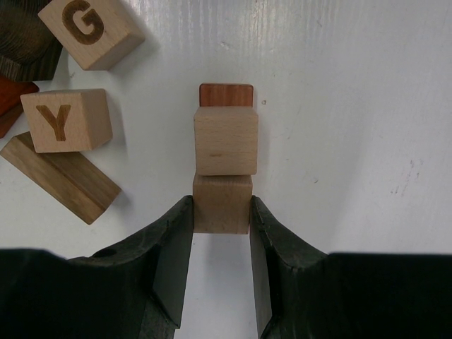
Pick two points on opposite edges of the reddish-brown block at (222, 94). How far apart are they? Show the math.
Physical size ≈ 2.9 cm
Endpoints: (199, 94), (253, 94)
Apparent size = 253 - 199 = 54 px
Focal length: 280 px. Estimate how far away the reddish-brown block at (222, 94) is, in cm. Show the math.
Distance from the camera = focal length × physical size / apparent size = 280 × 2.9 / 54 = 15.0 cm
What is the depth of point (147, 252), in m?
0.07
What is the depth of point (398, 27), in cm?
15.7
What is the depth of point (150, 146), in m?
0.17
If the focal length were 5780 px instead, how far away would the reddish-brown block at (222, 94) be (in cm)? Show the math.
Distance from the camera = focal length × physical size / apparent size = 5780 × 2.9 / 54 = 310.4 cm
